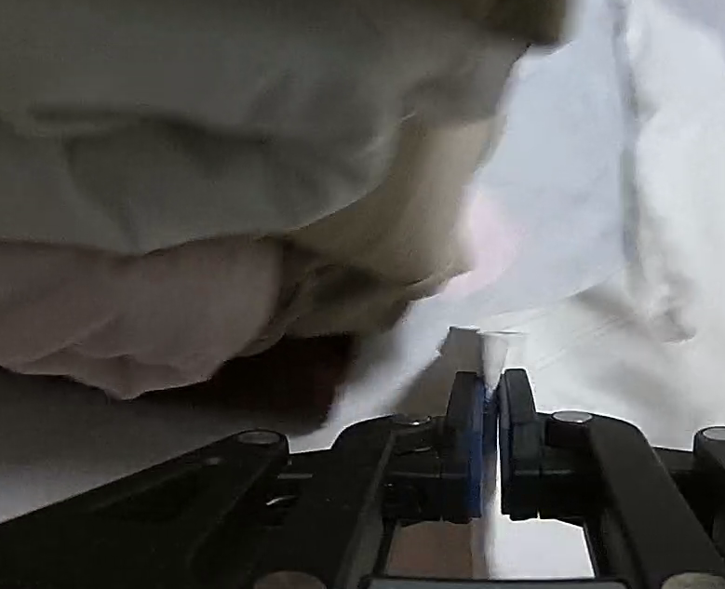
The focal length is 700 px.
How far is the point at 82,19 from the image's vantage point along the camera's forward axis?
88mm

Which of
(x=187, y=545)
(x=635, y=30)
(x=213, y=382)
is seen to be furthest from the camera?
(x=635, y=30)

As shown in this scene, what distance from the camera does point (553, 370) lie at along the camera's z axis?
0.841 ft

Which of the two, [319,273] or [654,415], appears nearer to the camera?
[319,273]

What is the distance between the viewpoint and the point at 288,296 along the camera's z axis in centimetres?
17.4

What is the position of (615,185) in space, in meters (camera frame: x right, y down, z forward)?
(0.132, -0.056, 0.342)

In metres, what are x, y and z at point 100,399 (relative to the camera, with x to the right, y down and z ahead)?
(-0.074, 0.030, 0.184)

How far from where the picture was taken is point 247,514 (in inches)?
3.28

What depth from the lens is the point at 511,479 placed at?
0.345 feet

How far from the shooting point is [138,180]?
0.373 feet

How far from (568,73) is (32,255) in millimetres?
346

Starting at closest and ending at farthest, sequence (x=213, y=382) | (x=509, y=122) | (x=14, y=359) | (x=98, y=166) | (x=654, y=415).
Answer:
(x=98, y=166), (x=14, y=359), (x=213, y=382), (x=654, y=415), (x=509, y=122)

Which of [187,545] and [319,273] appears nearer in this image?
[187,545]

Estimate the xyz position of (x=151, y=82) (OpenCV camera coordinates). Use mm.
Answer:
(-32, -30, 97)

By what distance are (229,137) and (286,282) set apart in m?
0.062

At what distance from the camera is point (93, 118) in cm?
10.3

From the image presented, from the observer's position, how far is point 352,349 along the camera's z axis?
227mm

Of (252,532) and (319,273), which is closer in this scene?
(252,532)

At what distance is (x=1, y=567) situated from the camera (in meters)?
0.062

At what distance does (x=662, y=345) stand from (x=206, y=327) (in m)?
0.213

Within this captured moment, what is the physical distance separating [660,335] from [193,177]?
242 mm

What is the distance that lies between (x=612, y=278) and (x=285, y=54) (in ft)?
0.784

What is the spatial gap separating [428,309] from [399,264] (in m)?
0.078
